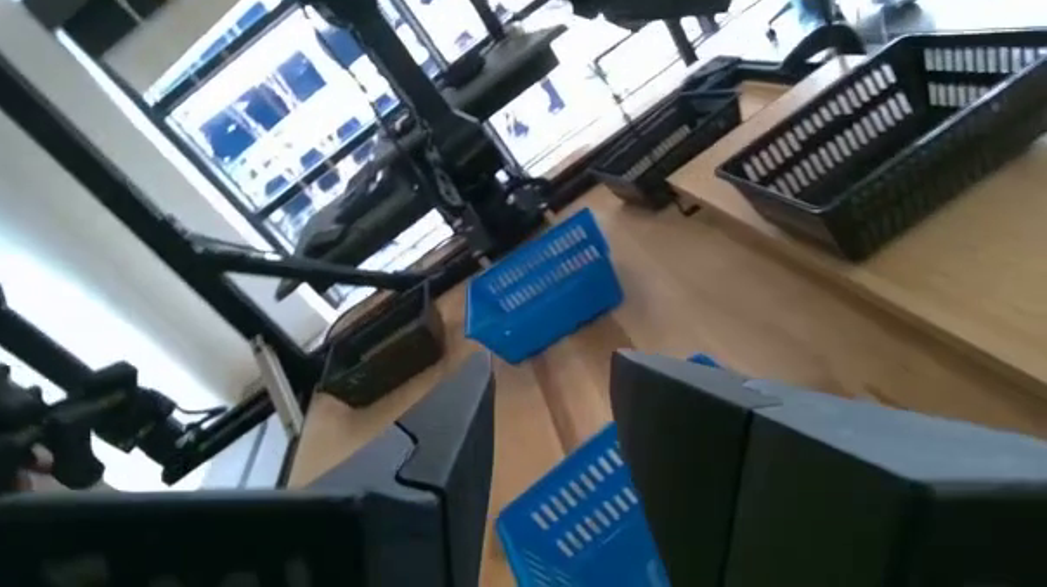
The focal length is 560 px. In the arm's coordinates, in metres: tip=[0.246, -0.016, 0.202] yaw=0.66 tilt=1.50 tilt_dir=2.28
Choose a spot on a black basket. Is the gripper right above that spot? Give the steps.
Black basket: pixel (940, 104)
Going straight down, the gripper lands: below the picture
Error right in the picture ≈ 0.230 m
Error up in the picture ≈ 0.285 m
Picture right, in the arm's axes = (cos(yaw), sin(yaw)) = (cos(0.66), sin(0.66)) = (0.790, 0.613)
Picture up, in the arm's axes = (-sin(yaw), cos(yaw)) = (-0.613, 0.790)
Move = error right · picture right + error up · picture up = 0.230 · (0.790, 0.613) + 0.285 · (-0.613, 0.790) = (0.007, 0.366) m
Target = tip + move = (0.246, -0.016) + (0.007, 0.366) = (0.253, 0.350) m
Length of the move = √(0.007² + 0.366²) = 0.366 m
Lined up (within 0.02 m)? 0.366 ≥ 0.02, so no
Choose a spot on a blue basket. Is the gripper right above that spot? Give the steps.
Blue basket: pixel (567, 286)
Going straight down, the gripper lands: below the picture
Error right in the picture ≈ -0.052 m
Error up in the picture ≈ 0.353 m
Picture right, in the arm's axes = (cos(yaw), sin(yaw)) = (cos(0.66), sin(0.66)) = (0.790, 0.613)
Picture up, in the arm's axes = (-sin(yaw), cos(yaw)) = (-0.613, 0.790)
Move = error right · picture right + error up · picture up = -0.052 · (0.790, 0.613) + 0.353 · (-0.613, 0.790) = (-0.257, 0.247) m
Target = tip + move = (0.246, -0.016) + (-0.257, 0.247) = (-0.011, 0.231) m
Length of the move = √((-0.257)² + 0.247²) = 0.356 m
Lined up (within 0.02 m)? 0.356 ≥ 0.02, so no
